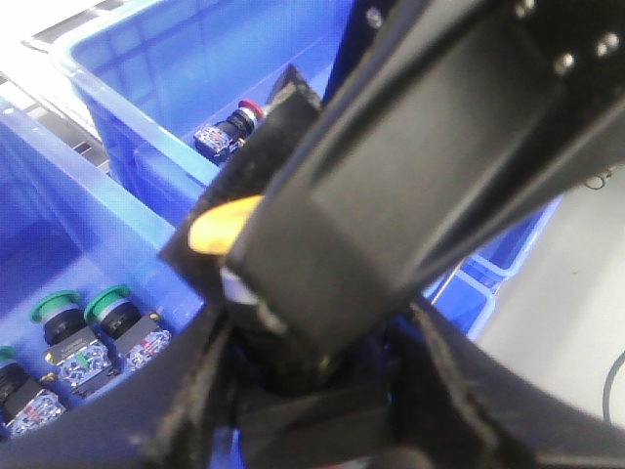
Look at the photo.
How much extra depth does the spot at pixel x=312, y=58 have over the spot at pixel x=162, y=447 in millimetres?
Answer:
568 mm
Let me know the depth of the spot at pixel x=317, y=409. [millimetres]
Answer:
88 mm
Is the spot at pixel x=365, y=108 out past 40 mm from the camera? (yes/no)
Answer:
Yes
